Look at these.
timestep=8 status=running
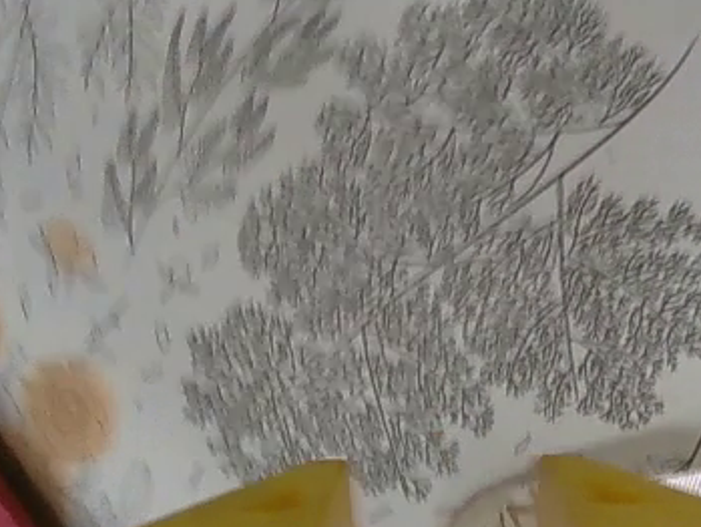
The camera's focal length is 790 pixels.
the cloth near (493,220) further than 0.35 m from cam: nope
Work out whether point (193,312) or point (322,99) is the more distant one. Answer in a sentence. When point (193,312) and point (322,99) are compared by camera distance, the farther is point (193,312).
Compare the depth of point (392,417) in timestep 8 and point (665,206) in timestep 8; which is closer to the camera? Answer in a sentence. Looking at point (392,417) in timestep 8 and point (665,206) in timestep 8, what sits nearer the lens is point (665,206) in timestep 8.
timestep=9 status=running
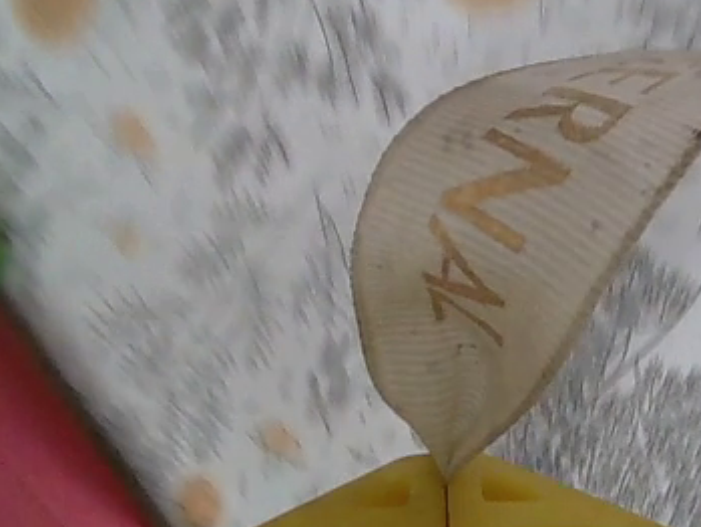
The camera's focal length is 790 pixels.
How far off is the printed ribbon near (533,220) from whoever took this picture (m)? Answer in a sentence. The printed ribbon near (533,220) is at a depth of 0.085 m.
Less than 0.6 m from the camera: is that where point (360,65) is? yep
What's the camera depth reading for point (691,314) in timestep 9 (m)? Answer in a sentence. Looking through the camera, point (691,314) in timestep 9 is about 0.241 m away.
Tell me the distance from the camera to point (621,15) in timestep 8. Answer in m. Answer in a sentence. Point (621,15) in timestep 8 lies at roughly 0.151 m from the camera.
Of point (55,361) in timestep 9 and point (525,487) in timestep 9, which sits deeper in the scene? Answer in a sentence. In terms of distance to the camera, between point (55,361) in timestep 9 and point (525,487) in timestep 9 the larger belongs to point (55,361) in timestep 9.
